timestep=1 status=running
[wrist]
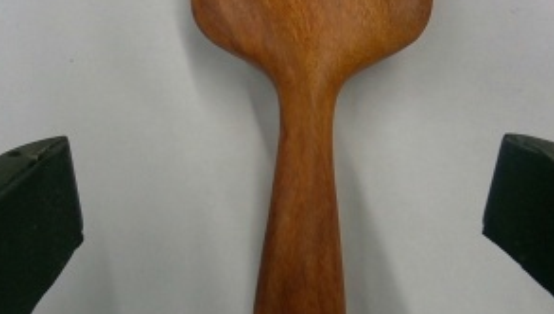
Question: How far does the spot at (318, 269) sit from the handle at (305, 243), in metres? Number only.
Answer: 0.009

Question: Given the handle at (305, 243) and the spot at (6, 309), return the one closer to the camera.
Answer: spot at (6, 309)

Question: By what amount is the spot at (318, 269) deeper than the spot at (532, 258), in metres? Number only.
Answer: 0.044

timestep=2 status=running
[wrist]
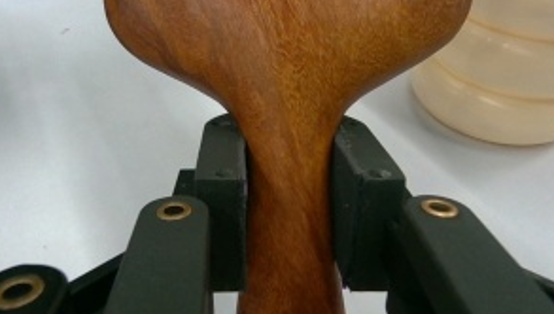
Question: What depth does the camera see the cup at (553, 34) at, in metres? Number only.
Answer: 0.189

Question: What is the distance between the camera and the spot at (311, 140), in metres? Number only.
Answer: 0.095

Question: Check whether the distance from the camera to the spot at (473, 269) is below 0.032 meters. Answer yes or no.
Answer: no

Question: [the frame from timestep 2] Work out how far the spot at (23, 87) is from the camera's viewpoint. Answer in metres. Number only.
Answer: 0.282

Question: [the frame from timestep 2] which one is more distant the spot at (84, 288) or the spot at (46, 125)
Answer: spot at (46, 125)

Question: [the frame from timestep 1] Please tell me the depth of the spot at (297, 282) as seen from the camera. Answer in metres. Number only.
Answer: 0.127

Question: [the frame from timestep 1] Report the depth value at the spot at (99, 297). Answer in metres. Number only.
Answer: 0.143

